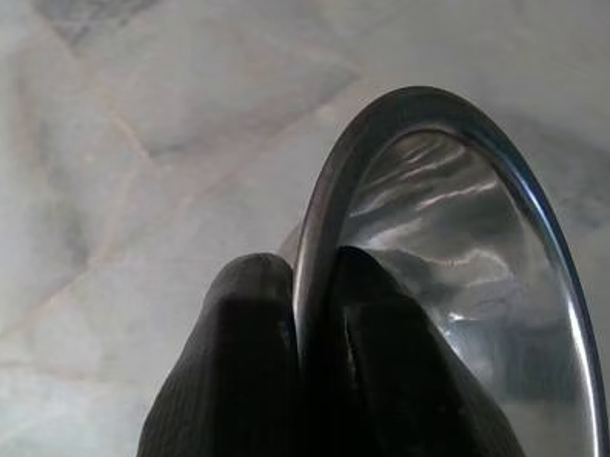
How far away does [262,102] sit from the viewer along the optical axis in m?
0.692

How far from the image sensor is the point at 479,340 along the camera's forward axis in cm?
16.4

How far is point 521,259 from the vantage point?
16.6 cm

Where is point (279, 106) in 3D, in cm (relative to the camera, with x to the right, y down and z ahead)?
(-2.9, -13.4, 69.4)

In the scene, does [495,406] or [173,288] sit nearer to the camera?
[495,406]

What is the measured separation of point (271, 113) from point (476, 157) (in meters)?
0.561

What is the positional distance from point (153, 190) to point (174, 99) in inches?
4.09

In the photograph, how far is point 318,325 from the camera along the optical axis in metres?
0.077

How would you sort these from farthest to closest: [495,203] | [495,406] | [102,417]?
[102,417] > [495,203] > [495,406]

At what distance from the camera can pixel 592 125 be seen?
0.815 meters

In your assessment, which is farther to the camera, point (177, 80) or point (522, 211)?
point (177, 80)

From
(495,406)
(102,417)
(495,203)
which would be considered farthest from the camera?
(102,417)

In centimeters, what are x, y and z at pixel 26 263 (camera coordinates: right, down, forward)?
(-30.2, 3.9, 65.8)

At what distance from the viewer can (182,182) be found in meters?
0.678

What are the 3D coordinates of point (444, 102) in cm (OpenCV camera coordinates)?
(2.8, -2.5, 12.8)

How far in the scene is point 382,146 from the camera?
0.339ft

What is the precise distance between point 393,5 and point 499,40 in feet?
0.477

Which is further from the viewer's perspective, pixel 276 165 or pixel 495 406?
pixel 276 165

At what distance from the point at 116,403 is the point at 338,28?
483 millimetres

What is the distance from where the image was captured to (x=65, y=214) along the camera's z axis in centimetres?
66.7

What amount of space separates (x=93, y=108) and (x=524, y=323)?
0.610m

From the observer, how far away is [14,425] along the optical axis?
63.8cm
